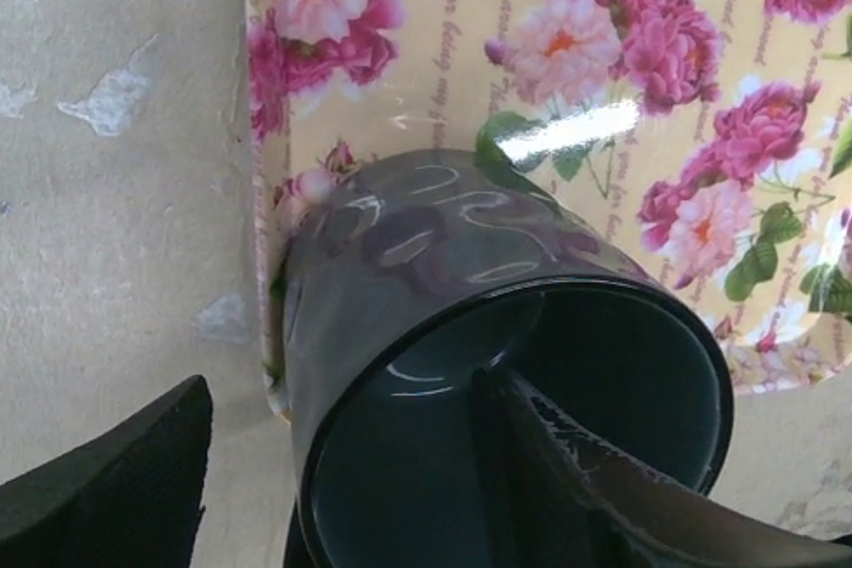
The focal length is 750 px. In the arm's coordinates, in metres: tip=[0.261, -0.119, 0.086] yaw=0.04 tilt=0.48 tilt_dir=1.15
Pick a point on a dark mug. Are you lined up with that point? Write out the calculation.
Dark mug: at (450, 279)
Going straight down, the gripper lands at: (308, 255)
Offset right in the image: about 0.016 m
Offset up in the image: about 0.025 m (as if seen from straight overhead; perspective puts the point's pixel below the landing spot)
Image right, in the arm's axes = (cos(yaw), sin(yaw)) = (cos(0.04), sin(0.04)) = (0.999, 0.040)
Image up, in the arm's axes = (-sin(yaw), cos(yaw)) = (-0.040, 0.999)
Move = offset right * image right + offset up * image up = 0.016 * (0.999, 0.040) + 0.025 * (-0.040, 0.999) = (0.015, 0.026) m
New position = tip + move = (0.261, -0.119) + (0.015, 0.026) = (0.276, -0.093) m
Length of the move = sqrt(0.015^2 + 0.026^2) = 0.030 m
Lined up (within 0.02 m)? 0.030 >= 0.02, so no
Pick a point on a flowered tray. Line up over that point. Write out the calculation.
Flowered tray: at (655, 13)
Going straight down, the gripper lands at: (308, 255)
Offset right in the image: about 0.099 m
Offset up in the image: about 0.063 m
Image right, in the arm's axes = (cos(yaw), sin(yaw)) = (cos(0.04), sin(0.04)) = (0.999, 0.040)
Image up, in the arm's axes = (-sin(yaw), cos(yaw)) = (-0.040, 0.999)
Move = offset right * image right + offset up * image up = 0.099 * (0.999, 0.040) + 0.063 * (-0.040, 0.999) = (0.096, 0.067) m
New position = tip + move = (0.261, -0.119) + (0.096, 0.067) = (0.357, -0.052) m
Length of the move = sqrt(0.096^2 + 0.067^2) = 0.117 m
Lined up already (within 0.02 m)? 0.117 >= 0.02, so no
